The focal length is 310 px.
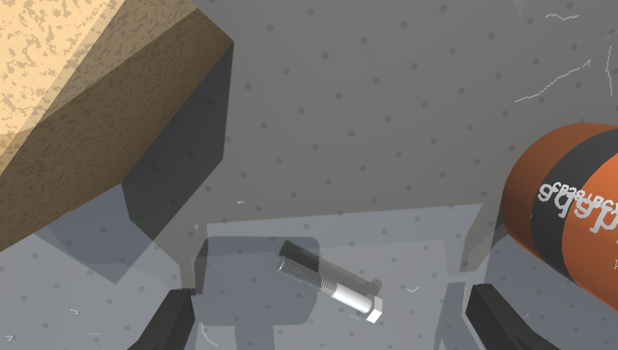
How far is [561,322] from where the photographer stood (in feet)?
0.45

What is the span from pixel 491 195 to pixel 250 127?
0.309ft

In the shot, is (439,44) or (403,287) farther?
(403,287)

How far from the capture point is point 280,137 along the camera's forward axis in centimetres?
10.6

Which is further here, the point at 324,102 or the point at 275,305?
the point at 275,305

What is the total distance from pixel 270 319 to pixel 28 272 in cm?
9.1

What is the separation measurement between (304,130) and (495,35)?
7.1cm

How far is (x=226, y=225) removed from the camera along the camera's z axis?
0.11m

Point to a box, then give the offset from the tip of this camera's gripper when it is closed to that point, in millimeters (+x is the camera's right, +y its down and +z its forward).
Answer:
[89,96], offset (-42, -58, -67)

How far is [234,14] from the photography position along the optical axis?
0.311ft

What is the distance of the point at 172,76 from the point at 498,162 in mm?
112

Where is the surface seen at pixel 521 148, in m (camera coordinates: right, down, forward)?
(0.078, -0.010, 0.114)

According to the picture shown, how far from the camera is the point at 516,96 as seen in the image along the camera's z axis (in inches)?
4.26

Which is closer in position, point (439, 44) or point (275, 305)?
point (439, 44)

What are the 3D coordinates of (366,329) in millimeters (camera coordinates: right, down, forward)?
(25, 65, 131)

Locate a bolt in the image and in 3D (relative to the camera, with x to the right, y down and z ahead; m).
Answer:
[333, 289], at (0.009, 0.043, 0.116)

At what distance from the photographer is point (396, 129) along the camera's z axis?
0.355 ft

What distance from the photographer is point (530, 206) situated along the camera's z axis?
105 millimetres

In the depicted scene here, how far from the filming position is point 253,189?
0.362 ft
